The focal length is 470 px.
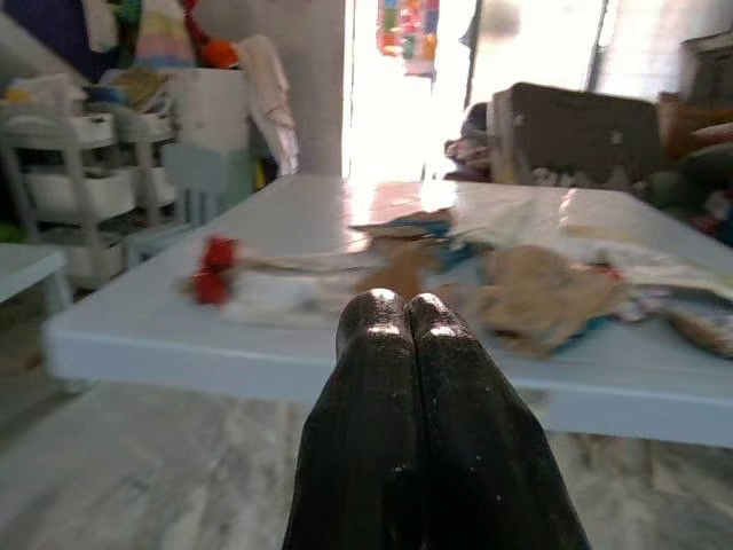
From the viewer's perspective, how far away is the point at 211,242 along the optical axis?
0.433 m

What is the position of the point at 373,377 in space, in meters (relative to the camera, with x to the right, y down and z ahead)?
(0.001, 0.015, 0.064)

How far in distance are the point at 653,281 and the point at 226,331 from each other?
15.75 inches

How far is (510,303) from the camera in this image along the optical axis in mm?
354

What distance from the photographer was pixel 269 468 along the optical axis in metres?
1.125

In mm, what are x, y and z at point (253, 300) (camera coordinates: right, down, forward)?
(-102, 25, 413)

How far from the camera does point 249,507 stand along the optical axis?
1020 mm

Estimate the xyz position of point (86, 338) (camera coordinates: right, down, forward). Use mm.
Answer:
(-214, 50, 350)

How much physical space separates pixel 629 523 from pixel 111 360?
113.9cm

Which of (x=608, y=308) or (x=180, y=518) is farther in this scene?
(x=180, y=518)

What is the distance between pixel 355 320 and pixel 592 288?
13.83 inches

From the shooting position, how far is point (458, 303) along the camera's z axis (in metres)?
0.396

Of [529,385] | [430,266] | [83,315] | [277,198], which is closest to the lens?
[529,385]

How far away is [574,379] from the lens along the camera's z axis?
12.91 inches

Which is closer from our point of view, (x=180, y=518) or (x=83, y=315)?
(x=83, y=315)

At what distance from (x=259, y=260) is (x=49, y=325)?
7.42 inches

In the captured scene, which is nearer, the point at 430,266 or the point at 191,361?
the point at 191,361

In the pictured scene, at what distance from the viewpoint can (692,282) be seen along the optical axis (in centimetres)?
43.9

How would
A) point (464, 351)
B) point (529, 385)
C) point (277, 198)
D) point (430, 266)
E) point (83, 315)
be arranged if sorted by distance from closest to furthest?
point (464, 351), point (529, 385), point (83, 315), point (430, 266), point (277, 198)

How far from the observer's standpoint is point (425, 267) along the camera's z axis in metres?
0.518

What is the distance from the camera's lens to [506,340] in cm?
36.3

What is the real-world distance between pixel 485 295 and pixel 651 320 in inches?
7.22

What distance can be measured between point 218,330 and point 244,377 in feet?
0.159
